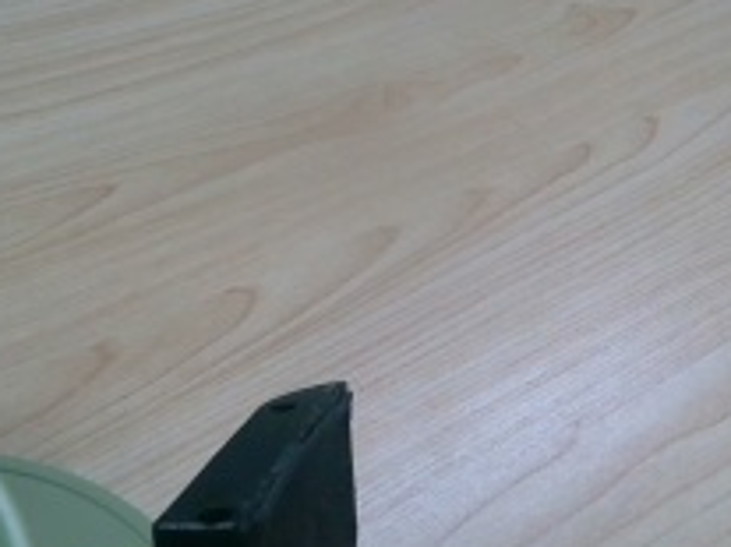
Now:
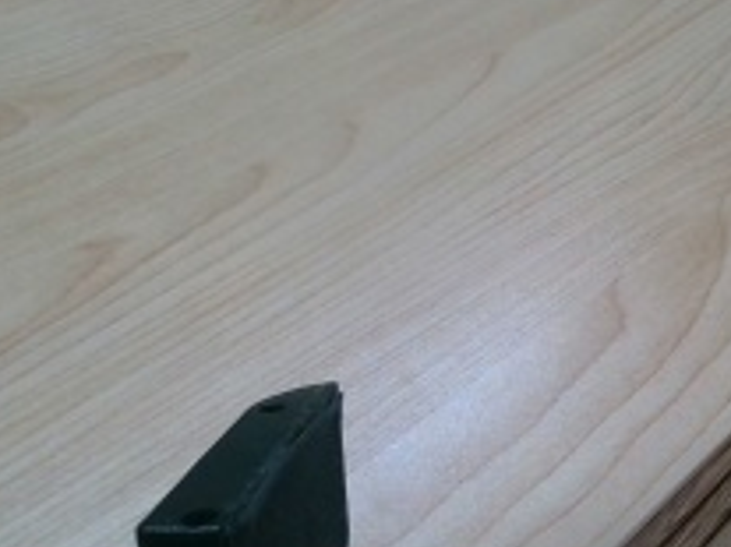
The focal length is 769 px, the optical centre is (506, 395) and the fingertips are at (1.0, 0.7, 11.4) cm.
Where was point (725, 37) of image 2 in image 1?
out of view
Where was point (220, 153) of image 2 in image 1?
[555, 133]
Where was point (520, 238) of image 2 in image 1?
out of view
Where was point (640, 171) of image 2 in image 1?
out of view
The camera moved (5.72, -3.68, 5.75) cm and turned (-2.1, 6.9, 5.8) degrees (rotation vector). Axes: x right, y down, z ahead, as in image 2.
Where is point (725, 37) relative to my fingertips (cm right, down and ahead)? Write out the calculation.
Same point in image 1: out of view, so can't triangulate
Estimated depth ≈ 29.9 cm
Right of the camera ≈ 8.6 cm
Down from the camera ≈ -14.1 cm
Offset = (right, down, depth) - fingertips = (8.6, -14.1, 29.9) - (1.0, 0.7, 11.4) = (7.6, -14.8, 18.5) cm
Is that point where the fingertips would close? no
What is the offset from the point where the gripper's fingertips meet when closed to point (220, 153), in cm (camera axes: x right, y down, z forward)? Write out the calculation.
Same point in image 1: (555, 133)
Lens distortion: small
Without the rotation = (555, 133) rotated by (2.1, -6.9, -5.8) degrees = (434, 102)
Disparity in x = 434 - 220 = 214 px
Pixels from centre = 434 - 506 = -72 px
Depth = (focal length × move right - pixels from centre × move ahead) / disparity = (769 × 5.72 - (-72) × 5.75) / 214 = (4398.68 - (-414)) / 214 = 4812.68 / 214 = 22.5 cm
Right of the camera = (x - centre x) × depth / focal length = (220 - 506) × 22.5 / 769 = -8.4 cm
Down from the camera = (y - centre y) × depth / focal length = (153 - 395) × 22.5 / 769 = -7.1 cm
Offset = (right, down, depth) - fingertips = (-8.4, -7.1, 22.5) - (1.0, 0.7, 11.4) = (-9.4, -7.8, 11.1) cm
Is that point where the fingertips would close? no
